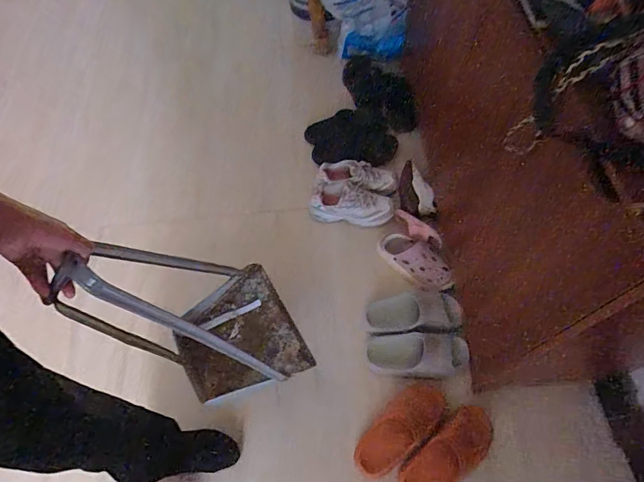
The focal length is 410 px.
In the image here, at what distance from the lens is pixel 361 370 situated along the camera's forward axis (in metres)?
1.05

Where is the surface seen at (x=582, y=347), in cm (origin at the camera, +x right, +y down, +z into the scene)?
(59.2, 24.3, 93.0)

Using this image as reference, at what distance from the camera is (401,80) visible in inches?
45.81

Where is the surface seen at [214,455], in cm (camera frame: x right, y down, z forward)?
(-25.1, 50.1, 95.4)

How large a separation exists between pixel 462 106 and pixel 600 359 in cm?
69.0

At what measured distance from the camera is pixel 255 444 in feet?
3.25

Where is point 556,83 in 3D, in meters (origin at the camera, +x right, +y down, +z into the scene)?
(0.303, -0.204, 0.529)

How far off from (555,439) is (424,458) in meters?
0.28

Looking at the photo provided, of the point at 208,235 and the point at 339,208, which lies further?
the point at 208,235

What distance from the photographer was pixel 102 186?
4.574ft

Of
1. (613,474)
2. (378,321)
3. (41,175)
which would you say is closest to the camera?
(613,474)

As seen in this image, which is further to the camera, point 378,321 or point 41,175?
point 41,175

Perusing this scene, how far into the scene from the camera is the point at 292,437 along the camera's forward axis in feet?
3.29

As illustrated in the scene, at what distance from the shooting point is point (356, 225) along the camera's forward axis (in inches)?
49.17

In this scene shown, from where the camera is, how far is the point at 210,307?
106.7cm

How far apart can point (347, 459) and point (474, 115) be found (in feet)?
3.05

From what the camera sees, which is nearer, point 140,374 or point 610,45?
point 610,45

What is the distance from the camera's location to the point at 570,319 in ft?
3.14

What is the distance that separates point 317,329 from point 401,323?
0.783ft

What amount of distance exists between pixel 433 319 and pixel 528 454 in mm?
348

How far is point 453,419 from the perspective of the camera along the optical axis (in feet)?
3.14

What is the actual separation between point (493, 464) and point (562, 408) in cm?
19.9

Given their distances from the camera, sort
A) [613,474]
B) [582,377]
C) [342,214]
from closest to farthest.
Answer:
[613,474], [582,377], [342,214]
